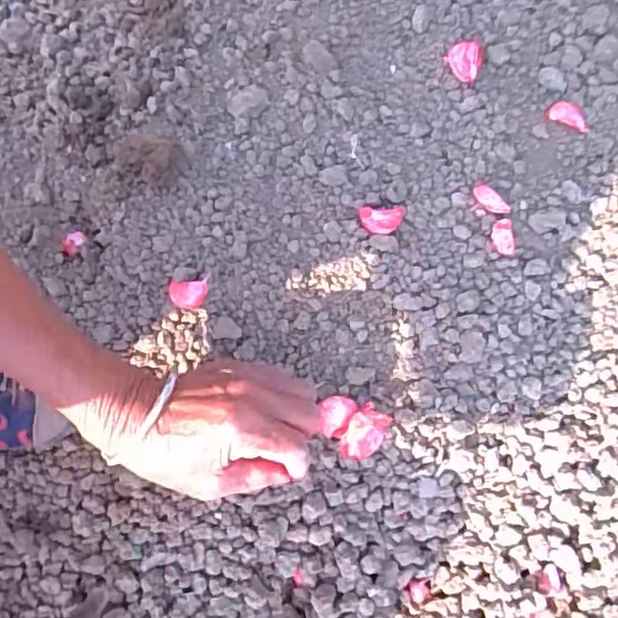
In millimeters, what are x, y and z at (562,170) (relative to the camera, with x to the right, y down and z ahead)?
(191, -104, 483)

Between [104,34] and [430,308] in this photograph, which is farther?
[104,34]

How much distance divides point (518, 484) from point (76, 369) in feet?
0.99

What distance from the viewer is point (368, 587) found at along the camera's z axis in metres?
0.43

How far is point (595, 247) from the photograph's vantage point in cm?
47.0

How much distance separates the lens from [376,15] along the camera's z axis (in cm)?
51.5

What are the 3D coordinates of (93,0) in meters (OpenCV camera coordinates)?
(-0.174, -0.249, 0.519)

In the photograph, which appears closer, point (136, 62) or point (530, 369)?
point (530, 369)

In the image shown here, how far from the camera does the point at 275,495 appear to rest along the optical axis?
0.45 meters

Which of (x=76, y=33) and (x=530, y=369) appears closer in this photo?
(x=530, y=369)

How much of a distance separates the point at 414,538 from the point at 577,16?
16.42 inches

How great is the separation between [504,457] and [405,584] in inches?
4.39

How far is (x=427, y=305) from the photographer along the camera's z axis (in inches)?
18.22

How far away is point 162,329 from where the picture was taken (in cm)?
46.2

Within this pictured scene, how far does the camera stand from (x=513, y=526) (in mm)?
441

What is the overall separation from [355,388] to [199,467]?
0.14 m

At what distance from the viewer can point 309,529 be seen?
442 mm

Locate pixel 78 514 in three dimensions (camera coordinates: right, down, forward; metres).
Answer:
(-0.156, 0.139, 0.436)

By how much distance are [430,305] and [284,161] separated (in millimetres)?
154

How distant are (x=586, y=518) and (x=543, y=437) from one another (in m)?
0.06

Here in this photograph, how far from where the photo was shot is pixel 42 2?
0.52 metres
